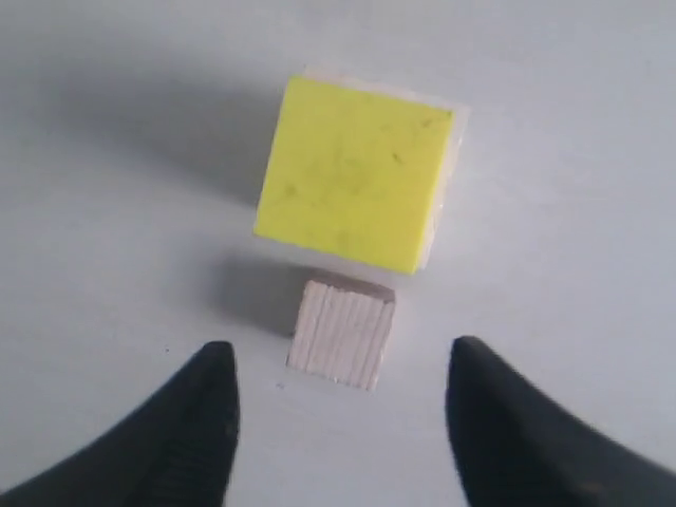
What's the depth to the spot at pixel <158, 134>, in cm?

33.1cm

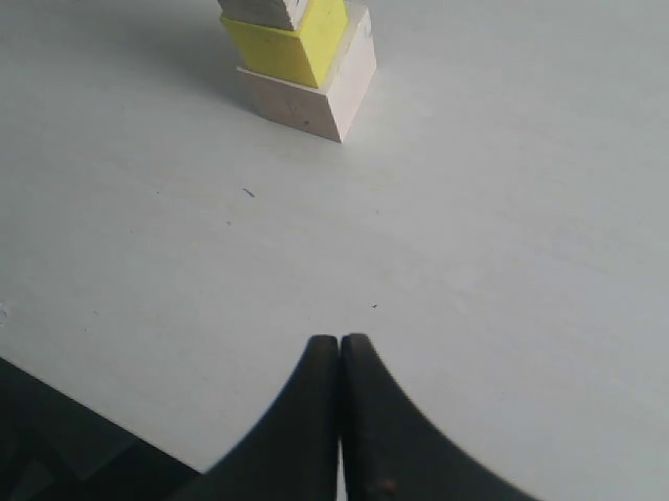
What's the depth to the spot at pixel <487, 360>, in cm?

37.9cm

